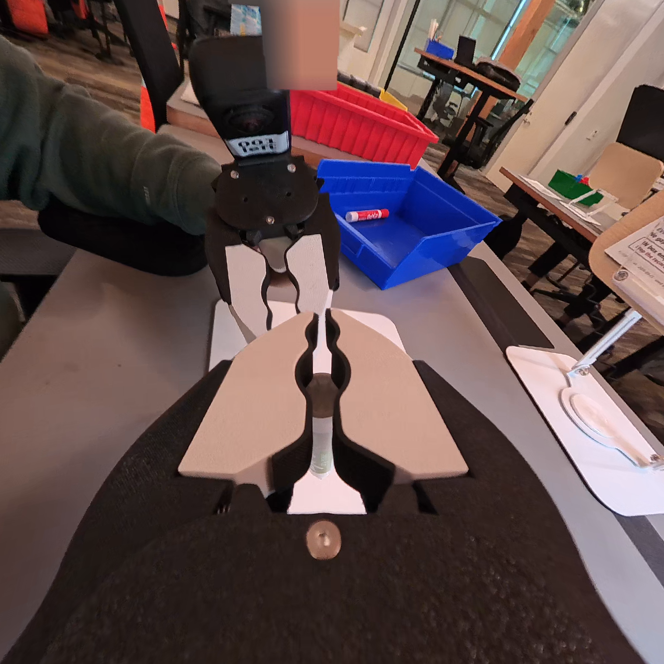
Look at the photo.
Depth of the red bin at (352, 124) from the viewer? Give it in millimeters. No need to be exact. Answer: 747
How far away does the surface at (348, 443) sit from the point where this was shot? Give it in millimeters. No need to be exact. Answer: 70
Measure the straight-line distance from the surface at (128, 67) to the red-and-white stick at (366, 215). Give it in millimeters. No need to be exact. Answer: 4160
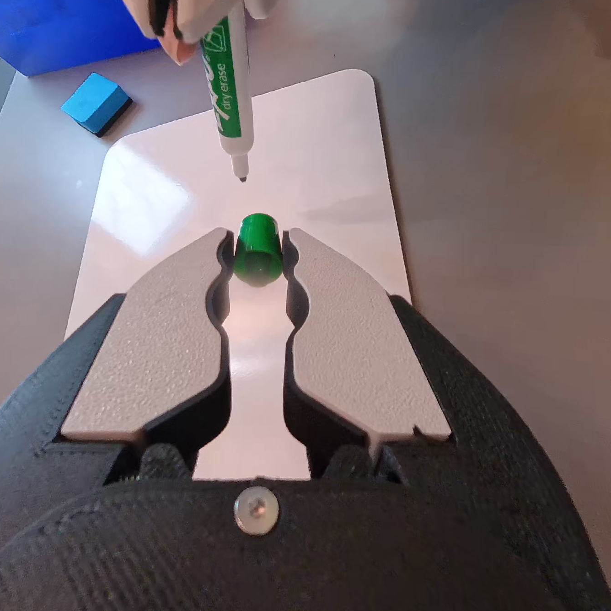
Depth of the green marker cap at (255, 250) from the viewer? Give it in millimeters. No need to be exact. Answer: 123
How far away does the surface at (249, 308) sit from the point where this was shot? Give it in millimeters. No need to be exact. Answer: 220
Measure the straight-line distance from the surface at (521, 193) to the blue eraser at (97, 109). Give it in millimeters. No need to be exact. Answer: 331
